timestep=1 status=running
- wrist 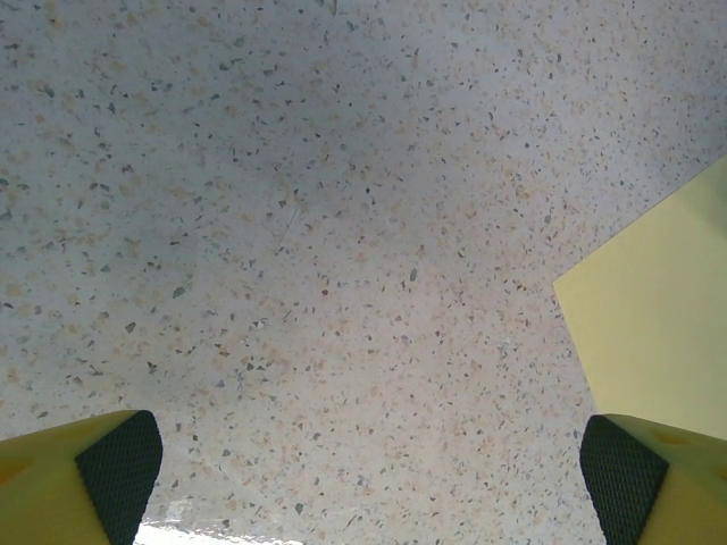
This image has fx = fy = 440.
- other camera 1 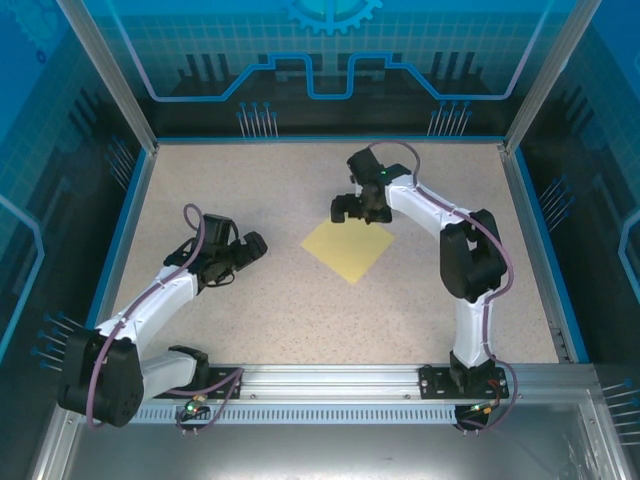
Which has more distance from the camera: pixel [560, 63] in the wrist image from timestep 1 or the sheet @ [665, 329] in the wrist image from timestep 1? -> The sheet @ [665, 329] in the wrist image from timestep 1
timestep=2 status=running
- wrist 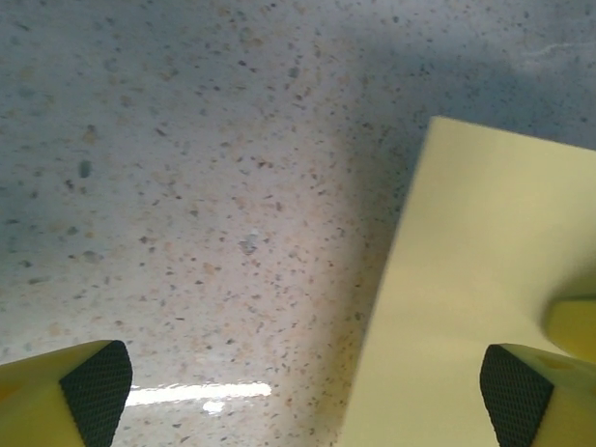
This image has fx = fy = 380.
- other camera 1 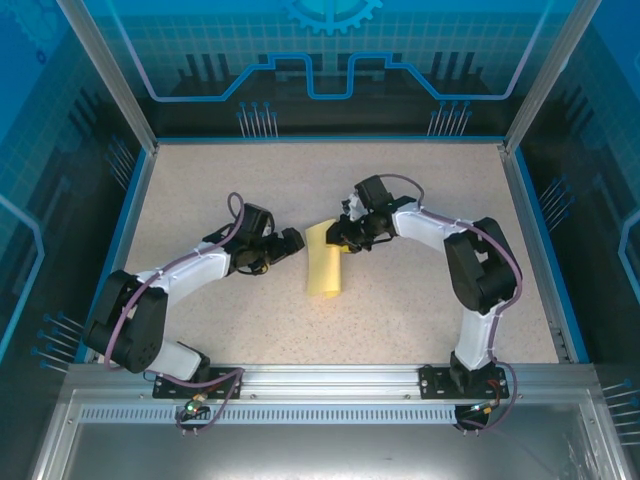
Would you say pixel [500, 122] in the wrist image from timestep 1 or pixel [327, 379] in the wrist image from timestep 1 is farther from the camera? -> Pixel [500, 122] in the wrist image from timestep 1
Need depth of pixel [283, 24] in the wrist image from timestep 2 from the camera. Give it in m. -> 0.145 m
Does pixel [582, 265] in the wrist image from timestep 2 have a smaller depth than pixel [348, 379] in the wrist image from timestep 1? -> Yes
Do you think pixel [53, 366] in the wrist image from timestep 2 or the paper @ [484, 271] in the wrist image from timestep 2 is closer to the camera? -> Pixel [53, 366] in the wrist image from timestep 2
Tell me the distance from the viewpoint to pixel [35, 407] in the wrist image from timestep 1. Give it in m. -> 0.136 m
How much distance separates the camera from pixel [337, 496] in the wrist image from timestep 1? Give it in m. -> 0.181 m
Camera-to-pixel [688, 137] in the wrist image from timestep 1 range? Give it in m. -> 0.277 m
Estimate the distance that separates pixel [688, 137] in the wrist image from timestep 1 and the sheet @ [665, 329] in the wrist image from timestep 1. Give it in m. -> 0.122 m
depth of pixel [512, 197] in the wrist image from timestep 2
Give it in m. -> 0.130 m
